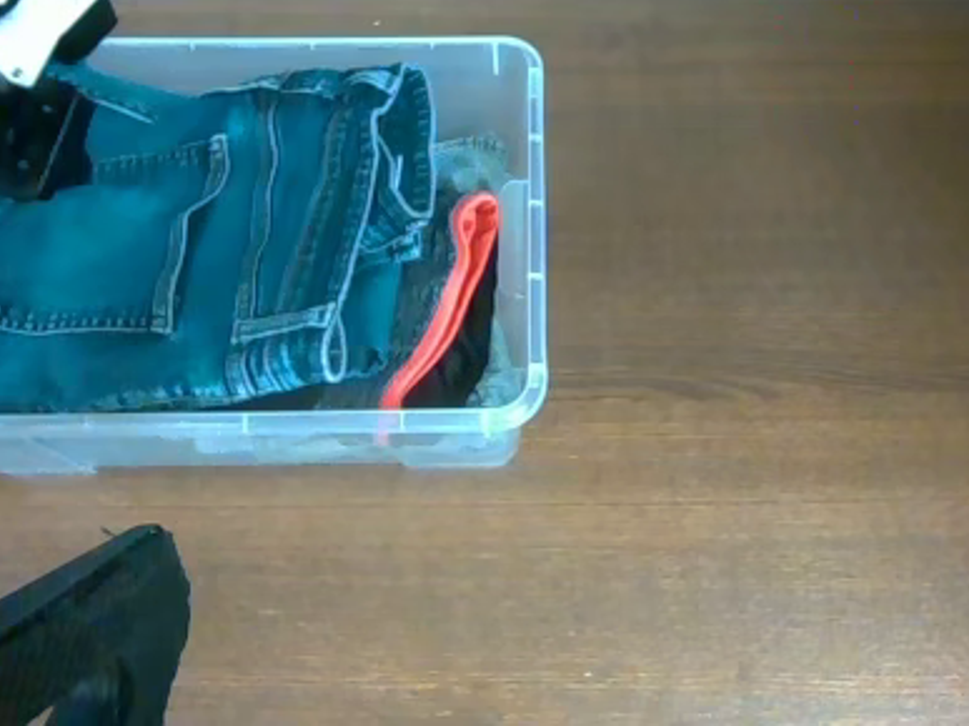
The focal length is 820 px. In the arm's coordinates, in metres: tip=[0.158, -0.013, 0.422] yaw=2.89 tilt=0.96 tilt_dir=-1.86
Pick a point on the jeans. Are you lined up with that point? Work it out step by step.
Jeans: at (191, 286)
Where the gripper would land, going straight down: (539, 716)
Gap right in the picture ≈ -0.211 m
Gap up in the picture ≈ 0.216 m
Picture right, in the arm's axes = (cos(yaw), sin(yaw)) = (cos(2.89), sin(2.89)) = (-0.969, 0.249)
Picture up, in the arm's axes = (-sin(yaw), cos(yaw)) = (-0.249, -0.969)
Move = gap right × picture right + gap up × picture up = -0.211 × (-0.969, 0.249) + 0.216 × (-0.249, -0.969) = (0.151, -0.262) m
New position = tip + move = (0.158, -0.013) + (0.151, -0.262) = (0.309, -0.275) m
Length of the move = √(0.151² + (-0.262)²) = 0.302 m
Lined up (within 0.02 m)? 0.302 ≥ 0.02, so no
